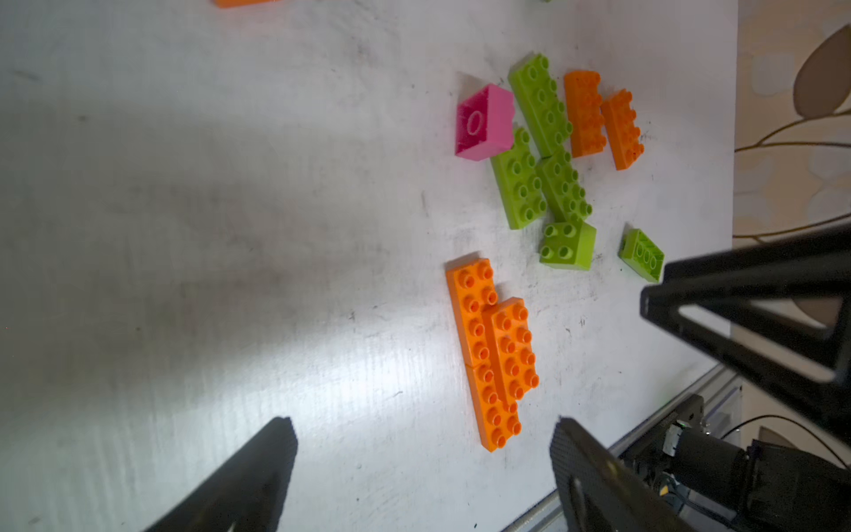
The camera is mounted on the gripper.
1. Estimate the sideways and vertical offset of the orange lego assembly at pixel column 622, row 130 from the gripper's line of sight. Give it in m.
Right 0.187 metres and up 0.068 metres
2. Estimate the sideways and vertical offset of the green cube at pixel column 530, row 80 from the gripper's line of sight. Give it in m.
Right 0.075 metres and up 0.102 metres
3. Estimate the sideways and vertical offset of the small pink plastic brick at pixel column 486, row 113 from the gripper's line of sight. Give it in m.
Right 0.037 metres and up 0.084 metres
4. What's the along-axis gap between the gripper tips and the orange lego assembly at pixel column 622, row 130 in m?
0.241 metres
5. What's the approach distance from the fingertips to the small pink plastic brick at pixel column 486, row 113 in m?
0.133 metres
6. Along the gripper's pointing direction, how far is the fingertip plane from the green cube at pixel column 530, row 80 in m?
0.179 metres
